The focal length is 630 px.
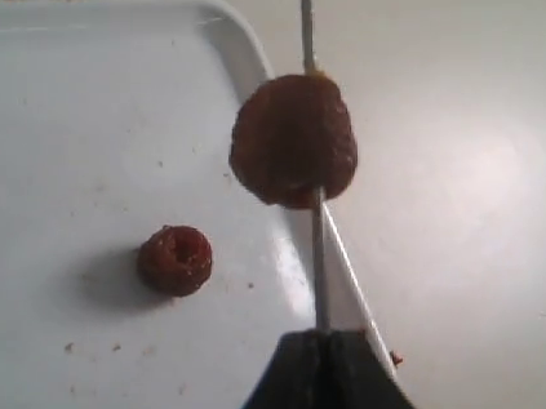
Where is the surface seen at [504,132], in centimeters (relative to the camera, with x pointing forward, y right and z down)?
(44.8, 16.6, -5.2)

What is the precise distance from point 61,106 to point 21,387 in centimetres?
10.6

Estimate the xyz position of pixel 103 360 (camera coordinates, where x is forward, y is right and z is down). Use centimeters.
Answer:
(23.2, -6.0, 5.6)

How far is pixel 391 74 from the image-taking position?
0.393 metres

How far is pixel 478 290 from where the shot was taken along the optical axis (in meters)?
0.372

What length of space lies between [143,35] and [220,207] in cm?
8.4

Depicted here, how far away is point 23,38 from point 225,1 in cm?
10.3

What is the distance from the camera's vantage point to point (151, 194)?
0.870 ft

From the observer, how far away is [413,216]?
1.183 feet

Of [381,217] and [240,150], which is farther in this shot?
[381,217]

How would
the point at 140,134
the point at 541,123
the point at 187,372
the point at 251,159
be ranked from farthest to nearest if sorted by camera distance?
1. the point at 541,123
2. the point at 140,134
3. the point at 187,372
4. the point at 251,159

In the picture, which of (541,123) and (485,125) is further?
(541,123)

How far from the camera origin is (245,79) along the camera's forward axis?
0.314 meters

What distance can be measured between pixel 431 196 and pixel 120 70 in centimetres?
19.5

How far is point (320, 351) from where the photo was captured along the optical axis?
105 millimetres

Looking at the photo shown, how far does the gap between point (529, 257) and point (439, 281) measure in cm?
9.8

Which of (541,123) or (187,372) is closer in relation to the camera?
(187,372)

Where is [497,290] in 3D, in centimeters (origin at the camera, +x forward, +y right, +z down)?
(38.3, 13.8, 5.3)

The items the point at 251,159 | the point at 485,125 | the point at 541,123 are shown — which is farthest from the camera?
the point at 541,123

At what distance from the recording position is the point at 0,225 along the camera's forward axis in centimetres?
22.8

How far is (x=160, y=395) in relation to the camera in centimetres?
24.0

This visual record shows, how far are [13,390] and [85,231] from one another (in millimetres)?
61

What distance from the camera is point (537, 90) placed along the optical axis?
497mm
